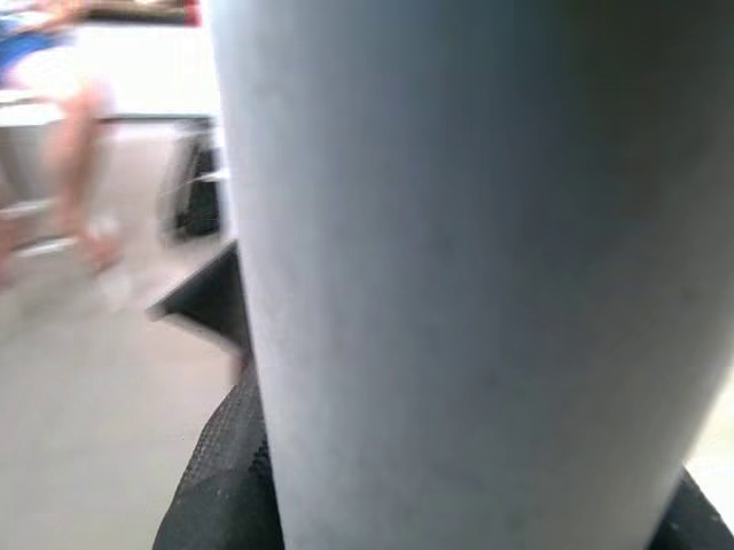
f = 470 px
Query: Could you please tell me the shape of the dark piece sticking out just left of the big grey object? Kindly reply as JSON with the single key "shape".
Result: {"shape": "triangular"}
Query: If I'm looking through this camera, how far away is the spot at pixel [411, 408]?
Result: 5.2 centimeters
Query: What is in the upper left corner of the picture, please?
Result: It is a blurry, partly visible person.
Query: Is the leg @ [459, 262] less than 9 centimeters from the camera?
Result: Yep
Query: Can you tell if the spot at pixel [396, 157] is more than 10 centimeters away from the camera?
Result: Nope
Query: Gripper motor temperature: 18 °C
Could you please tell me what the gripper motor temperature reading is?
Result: The gripper motor temperature is 18 °C.
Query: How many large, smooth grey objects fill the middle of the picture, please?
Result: There is one large, smooth grey object.
